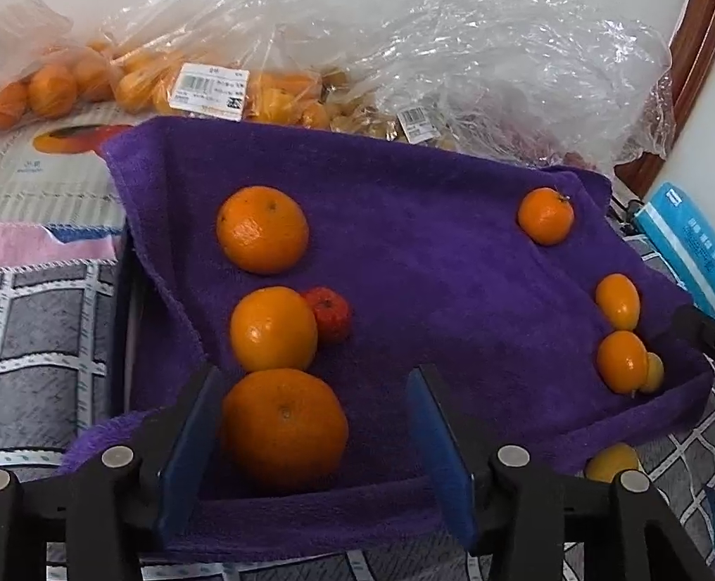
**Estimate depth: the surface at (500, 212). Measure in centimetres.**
The surface at (500, 212) appears at a camera distance of 30.5 centimetres.

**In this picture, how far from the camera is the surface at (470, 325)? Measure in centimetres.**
The surface at (470, 325) sits 21.8 centimetres from the camera.

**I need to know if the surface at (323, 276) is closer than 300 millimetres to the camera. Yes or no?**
Yes.

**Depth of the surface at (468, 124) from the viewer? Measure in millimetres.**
The surface at (468, 124) has a depth from the camera of 315 millimetres.

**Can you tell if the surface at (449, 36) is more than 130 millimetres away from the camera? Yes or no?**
Yes.

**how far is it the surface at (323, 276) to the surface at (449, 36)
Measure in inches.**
The distance of the surface at (323, 276) from the surface at (449, 36) is about 8.8 inches.

